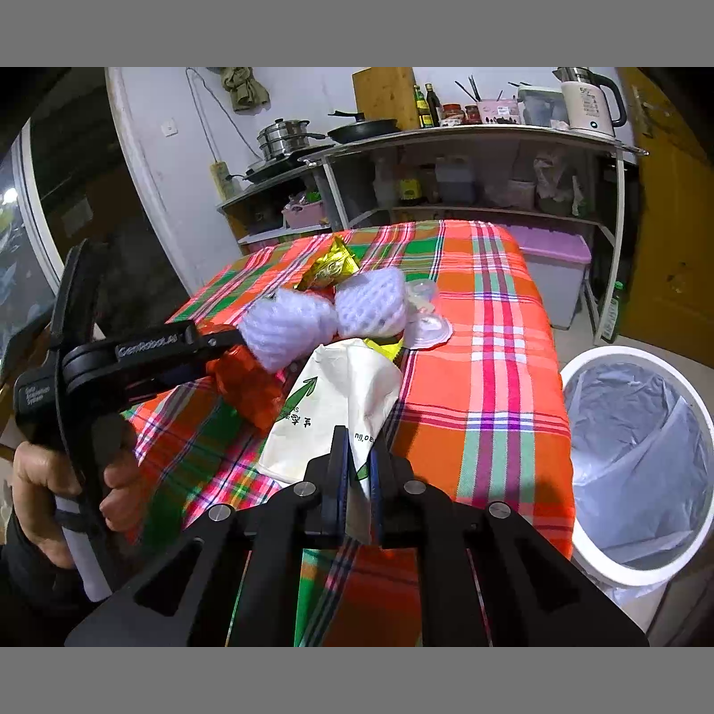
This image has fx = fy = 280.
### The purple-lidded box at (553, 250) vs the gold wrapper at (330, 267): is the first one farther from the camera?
yep

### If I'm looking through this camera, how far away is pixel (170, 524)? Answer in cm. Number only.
14.0

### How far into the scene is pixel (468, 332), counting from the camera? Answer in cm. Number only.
20.6

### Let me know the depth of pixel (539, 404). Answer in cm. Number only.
14.4

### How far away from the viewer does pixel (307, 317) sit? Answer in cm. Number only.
17.4

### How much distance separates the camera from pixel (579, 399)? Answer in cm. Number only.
22.6

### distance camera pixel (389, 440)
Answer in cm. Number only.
15.9

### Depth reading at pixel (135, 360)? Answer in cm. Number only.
10.6

